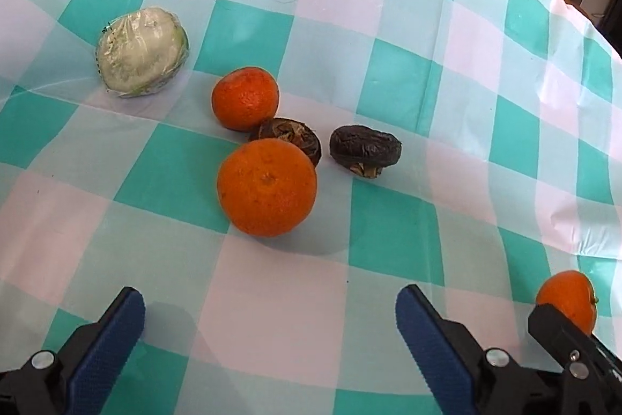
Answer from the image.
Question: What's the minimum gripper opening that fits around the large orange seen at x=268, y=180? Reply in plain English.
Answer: The large orange seen at x=268, y=180 is approximately 4.0 cm in width.

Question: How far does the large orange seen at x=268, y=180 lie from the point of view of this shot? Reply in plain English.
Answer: From the viewpoint of this photo, the large orange seen at x=268, y=180 is 12.7 cm away.

